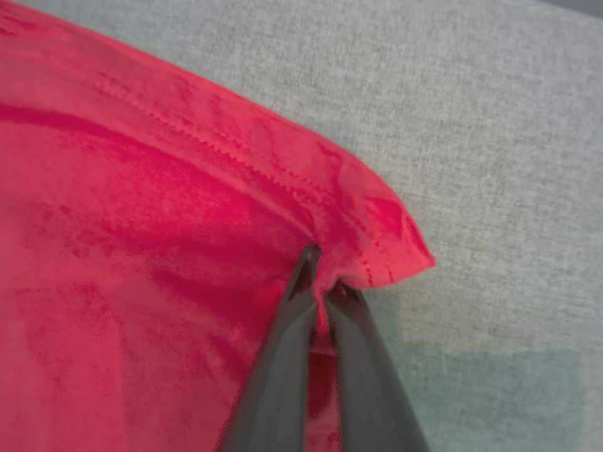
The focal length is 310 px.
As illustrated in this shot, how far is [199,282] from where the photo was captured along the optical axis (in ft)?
0.303

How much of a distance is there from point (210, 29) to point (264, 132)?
0.031 metres

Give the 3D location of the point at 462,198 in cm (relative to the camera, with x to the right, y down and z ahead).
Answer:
(4.5, -0.8, 8.4)

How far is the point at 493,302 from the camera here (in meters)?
0.085

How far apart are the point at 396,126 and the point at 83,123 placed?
0.310 ft

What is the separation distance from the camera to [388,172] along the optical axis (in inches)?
3.37

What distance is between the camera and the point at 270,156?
0.293ft

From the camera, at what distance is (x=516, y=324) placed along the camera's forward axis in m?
0.085

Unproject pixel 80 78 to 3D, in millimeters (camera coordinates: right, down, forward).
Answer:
(-70, -47, 97)

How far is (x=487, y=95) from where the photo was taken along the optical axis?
83mm

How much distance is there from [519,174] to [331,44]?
0.064 metres

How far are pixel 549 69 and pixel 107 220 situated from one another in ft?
0.449

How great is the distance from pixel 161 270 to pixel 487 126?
102 millimetres

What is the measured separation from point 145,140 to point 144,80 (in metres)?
0.018

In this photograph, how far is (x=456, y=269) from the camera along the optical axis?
8.4 centimetres

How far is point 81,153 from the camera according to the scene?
0.311 feet

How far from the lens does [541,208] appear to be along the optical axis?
84 millimetres

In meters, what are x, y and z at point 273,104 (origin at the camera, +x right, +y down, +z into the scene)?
(-0.008, -0.034, 0.087)
